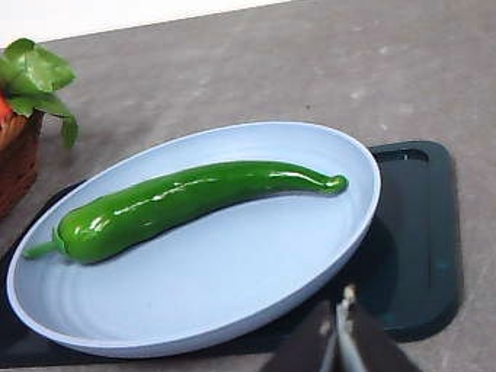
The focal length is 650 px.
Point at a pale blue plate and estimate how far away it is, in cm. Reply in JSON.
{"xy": [224, 268], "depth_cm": 34.3}
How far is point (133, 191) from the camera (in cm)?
36.8
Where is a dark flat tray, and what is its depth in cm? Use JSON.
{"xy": [421, 237], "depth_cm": 33.6}
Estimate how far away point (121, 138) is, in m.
0.521
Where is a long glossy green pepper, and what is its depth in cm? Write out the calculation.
Location: (188, 199)
Edges: (26, 249), (307, 168)
Apparent size = sqrt((307 - 26)^2 + (249 - 168)^2) = 292 px
Real size: about 15.7 cm
Depth = focal length * real size / apparent size = 650 * 15.7 / 292 = 34.9 cm
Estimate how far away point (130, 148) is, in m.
0.502
